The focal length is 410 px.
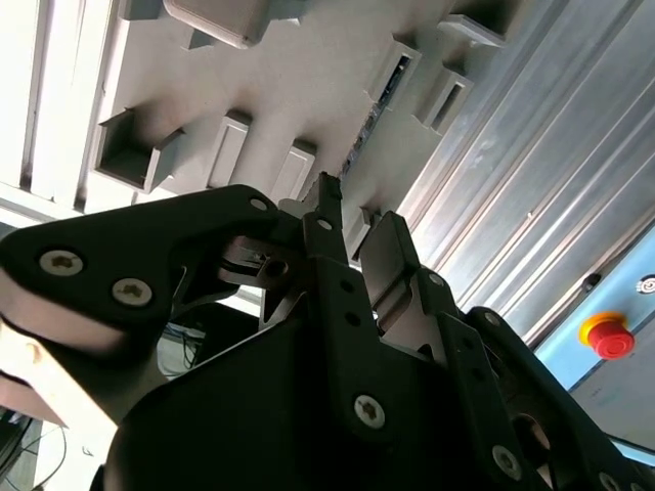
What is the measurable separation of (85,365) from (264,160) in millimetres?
229

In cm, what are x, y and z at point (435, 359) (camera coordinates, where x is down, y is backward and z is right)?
(2.7, -9.4, 2.5)

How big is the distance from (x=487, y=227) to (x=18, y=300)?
30.6 cm

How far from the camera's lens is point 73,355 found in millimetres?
67

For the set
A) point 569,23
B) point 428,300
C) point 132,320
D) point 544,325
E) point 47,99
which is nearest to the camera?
point 132,320

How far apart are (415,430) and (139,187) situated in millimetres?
236

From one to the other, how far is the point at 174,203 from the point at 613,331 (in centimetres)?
33.5

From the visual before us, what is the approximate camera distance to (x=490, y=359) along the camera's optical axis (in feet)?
0.369

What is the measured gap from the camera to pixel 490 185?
0.976 feet

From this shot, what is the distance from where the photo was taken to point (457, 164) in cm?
28.9

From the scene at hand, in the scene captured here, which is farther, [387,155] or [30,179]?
[30,179]

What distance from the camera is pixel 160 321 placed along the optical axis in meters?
0.069

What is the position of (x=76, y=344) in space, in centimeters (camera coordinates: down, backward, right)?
(1.7, -6.7, -4.2)

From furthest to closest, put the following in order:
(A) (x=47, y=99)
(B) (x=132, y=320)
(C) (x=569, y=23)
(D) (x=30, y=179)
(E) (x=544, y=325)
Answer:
(E) (x=544, y=325)
(D) (x=30, y=179)
(A) (x=47, y=99)
(C) (x=569, y=23)
(B) (x=132, y=320)

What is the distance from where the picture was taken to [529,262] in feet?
1.080

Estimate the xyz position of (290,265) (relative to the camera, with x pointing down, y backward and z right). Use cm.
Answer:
(0.6, -11.3, -1.0)

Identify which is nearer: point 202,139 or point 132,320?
point 132,320

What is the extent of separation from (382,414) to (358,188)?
237 mm

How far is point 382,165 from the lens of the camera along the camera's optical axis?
0.285 metres

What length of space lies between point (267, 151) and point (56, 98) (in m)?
0.146

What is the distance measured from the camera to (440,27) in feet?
0.783

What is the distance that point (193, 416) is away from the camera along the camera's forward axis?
59 mm

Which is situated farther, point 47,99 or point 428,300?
point 47,99
